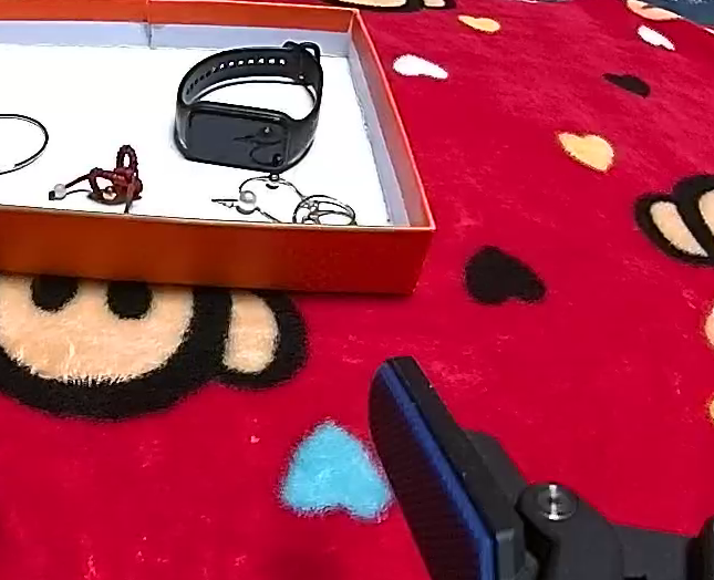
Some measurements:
(1) Camera-to-point column 236, row 363 range, in inches? Just the number.
Solution: 8.0
(2) Camera-to-point column 402, row 290 range, in inches? Just the number.
Solution: 9.2
(3) Camera-to-point column 711, row 154 range, in inches? Just the number.
Solution: 13.4
(4) Camera-to-point column 396, row 464 range, in inches? Just the number.
Solution: 4.3
(5) Camera-to-point column 619, row 84 range, in inches? Just the number.
Solution: 15.4
